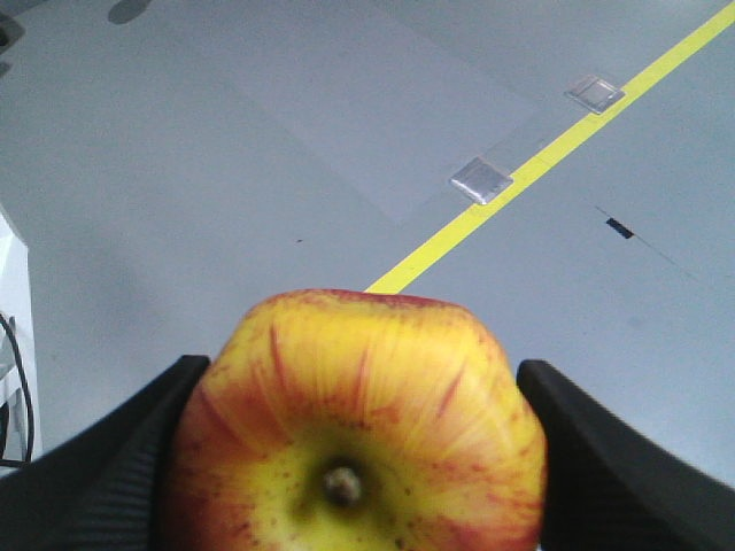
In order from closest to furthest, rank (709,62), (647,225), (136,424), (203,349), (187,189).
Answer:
(136,424), (203,349), (647,225), (187,189), (709,62)

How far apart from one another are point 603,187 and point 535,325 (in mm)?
427

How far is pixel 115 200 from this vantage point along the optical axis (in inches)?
58.21

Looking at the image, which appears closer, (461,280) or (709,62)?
(461,280)

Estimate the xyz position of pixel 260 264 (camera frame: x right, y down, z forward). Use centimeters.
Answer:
(-26.0, 2.7, 134.4)

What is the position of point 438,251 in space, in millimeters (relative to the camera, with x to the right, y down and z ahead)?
(159, -3, 1333)

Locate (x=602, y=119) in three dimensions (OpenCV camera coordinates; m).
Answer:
(0.618, -0.355, 1.531)

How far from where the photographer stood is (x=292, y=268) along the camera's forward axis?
133.3 centimetres

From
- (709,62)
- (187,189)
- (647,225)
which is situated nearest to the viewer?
(647,225)

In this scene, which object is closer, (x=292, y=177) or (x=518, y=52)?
(x=292, y=177)

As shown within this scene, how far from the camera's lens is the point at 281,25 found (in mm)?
1846

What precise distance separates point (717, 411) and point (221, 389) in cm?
124.8

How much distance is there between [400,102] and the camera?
161.6 cm

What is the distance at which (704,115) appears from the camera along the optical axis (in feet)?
4.98

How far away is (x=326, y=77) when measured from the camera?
169.3 cm

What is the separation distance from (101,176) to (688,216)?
1476 mm

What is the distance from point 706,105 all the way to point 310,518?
1.76 metres

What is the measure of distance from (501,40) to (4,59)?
158.1 cm

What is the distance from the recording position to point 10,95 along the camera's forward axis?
5.680 feet

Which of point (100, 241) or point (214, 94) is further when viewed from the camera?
point (214, 94)

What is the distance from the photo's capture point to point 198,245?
54.55 inches

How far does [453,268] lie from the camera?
1.31 meters

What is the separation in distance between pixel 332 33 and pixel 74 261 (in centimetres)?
102.2
